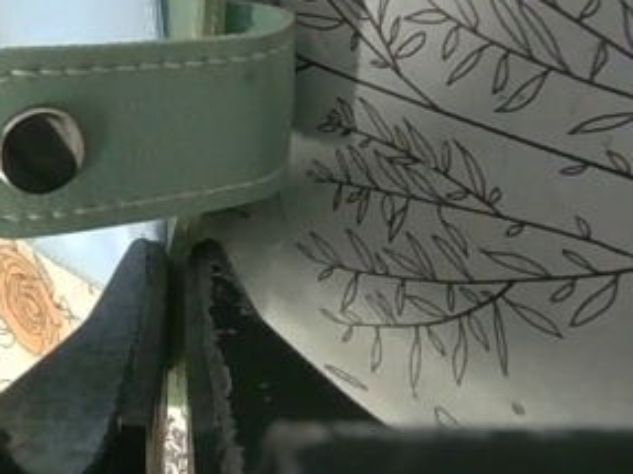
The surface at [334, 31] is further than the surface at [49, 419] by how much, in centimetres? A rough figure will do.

Around 5 cm, I think.

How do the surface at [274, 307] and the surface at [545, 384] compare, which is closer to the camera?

That's the surface at [545, 384].

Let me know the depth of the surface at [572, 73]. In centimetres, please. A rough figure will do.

Maybe 11 cm.

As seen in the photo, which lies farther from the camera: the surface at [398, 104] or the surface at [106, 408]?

the surface at [398, 104]

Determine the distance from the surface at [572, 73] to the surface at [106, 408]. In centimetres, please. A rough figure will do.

About 6 cm apart.

